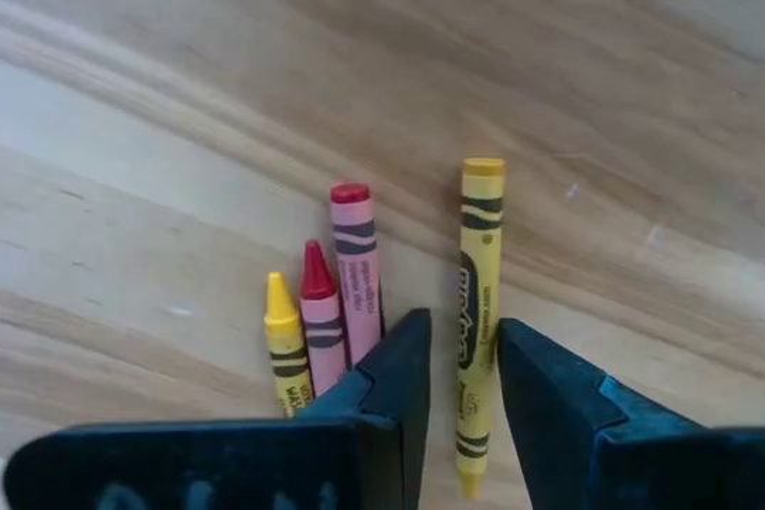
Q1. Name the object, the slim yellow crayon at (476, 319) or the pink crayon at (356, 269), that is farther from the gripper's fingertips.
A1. pink crayon

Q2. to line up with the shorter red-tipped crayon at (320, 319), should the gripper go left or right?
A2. left

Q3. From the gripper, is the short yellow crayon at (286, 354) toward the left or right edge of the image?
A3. left

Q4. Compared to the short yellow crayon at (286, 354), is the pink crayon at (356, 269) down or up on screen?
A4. up

